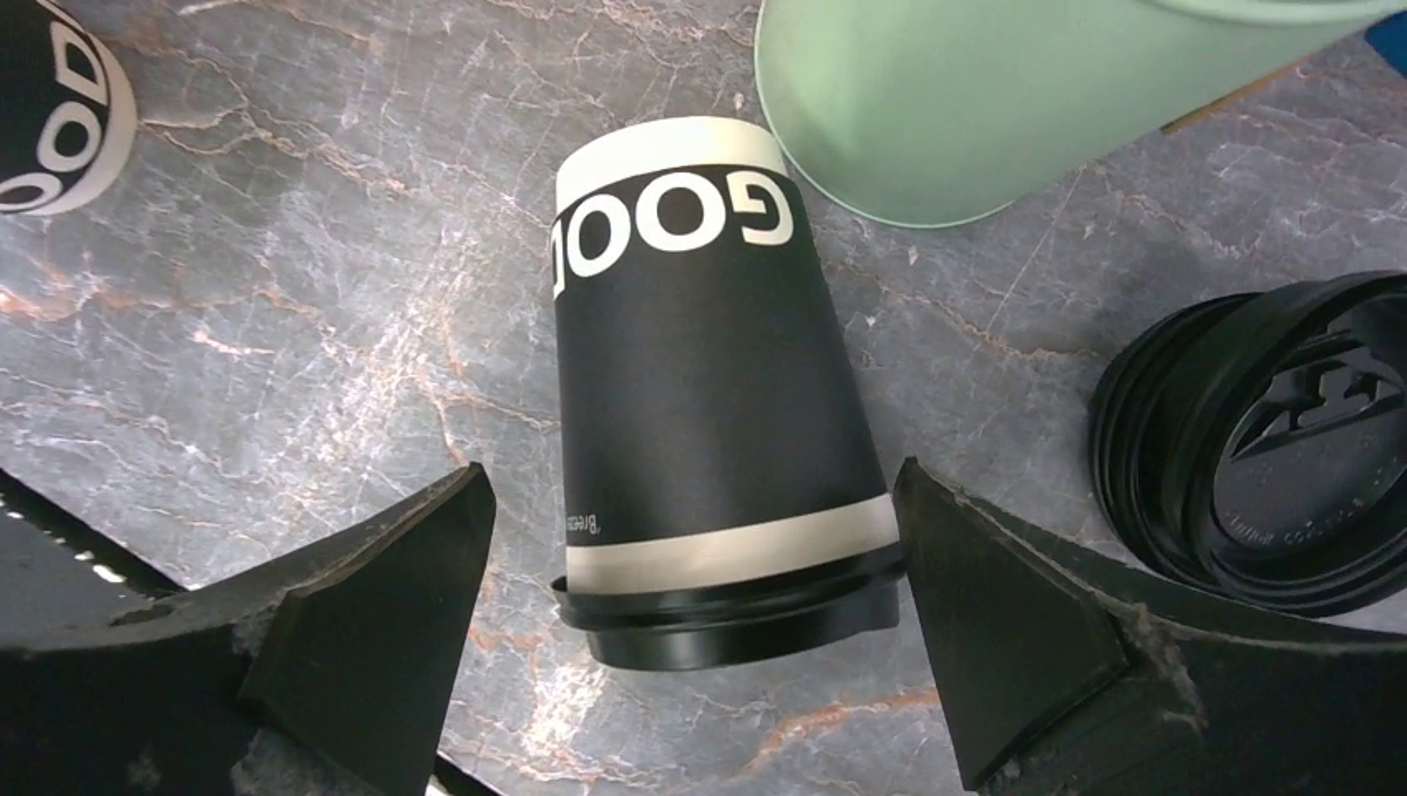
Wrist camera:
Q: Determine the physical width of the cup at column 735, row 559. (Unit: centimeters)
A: Roughly 6.6 cm
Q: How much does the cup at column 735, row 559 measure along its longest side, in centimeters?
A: Roughly 11.9 cm
